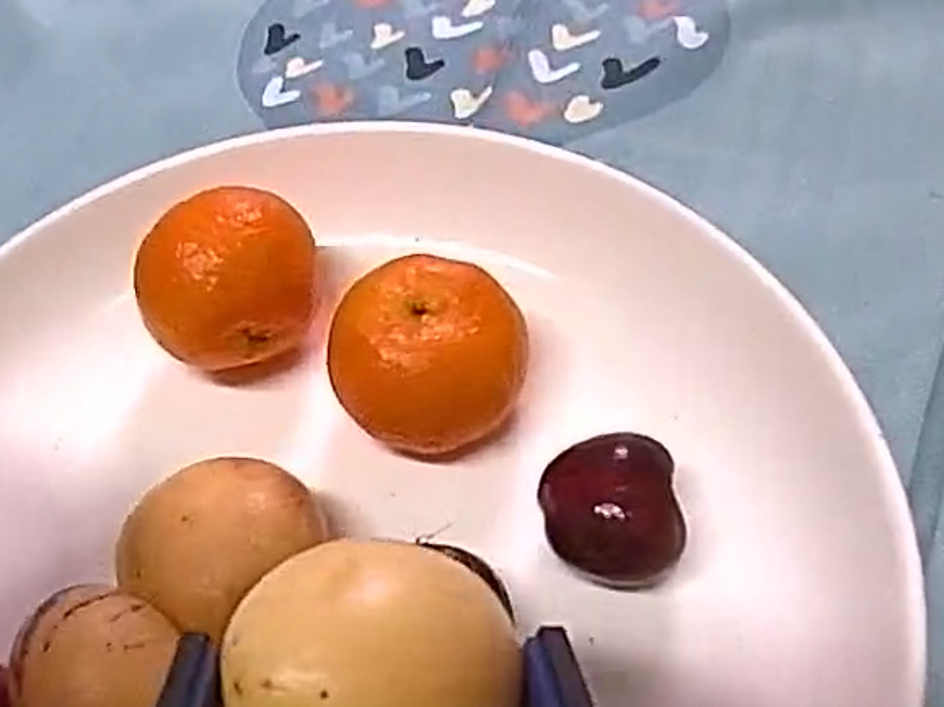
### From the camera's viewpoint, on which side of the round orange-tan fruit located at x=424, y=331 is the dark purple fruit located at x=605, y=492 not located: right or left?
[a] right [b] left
[b]

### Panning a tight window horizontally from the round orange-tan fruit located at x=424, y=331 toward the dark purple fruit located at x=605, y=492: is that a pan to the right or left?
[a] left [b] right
[b]

